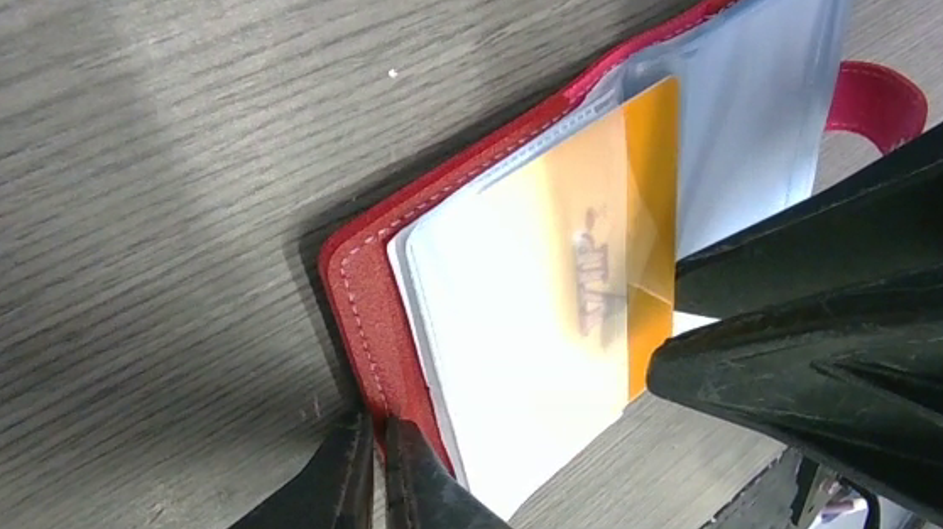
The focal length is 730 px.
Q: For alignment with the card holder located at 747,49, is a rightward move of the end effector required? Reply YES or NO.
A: YES
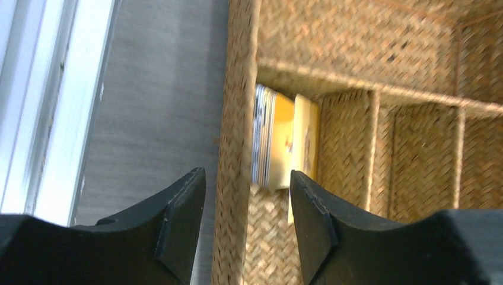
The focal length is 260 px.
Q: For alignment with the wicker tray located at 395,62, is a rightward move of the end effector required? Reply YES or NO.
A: YES
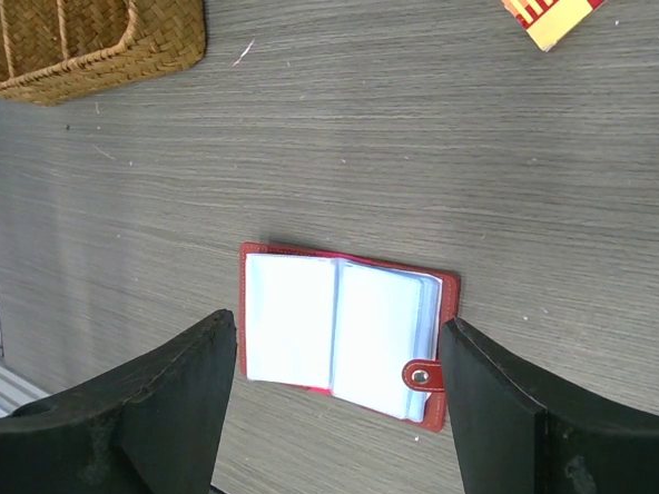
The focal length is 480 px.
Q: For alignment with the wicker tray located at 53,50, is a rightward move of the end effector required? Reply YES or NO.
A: NO
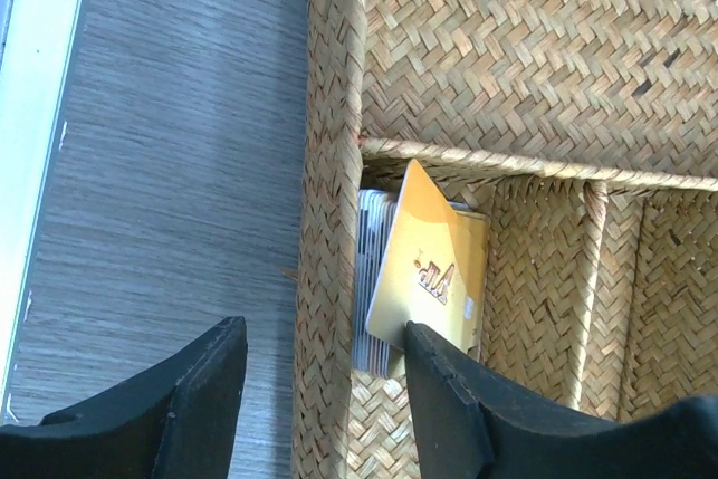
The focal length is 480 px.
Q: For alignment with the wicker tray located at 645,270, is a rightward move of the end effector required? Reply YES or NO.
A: YES
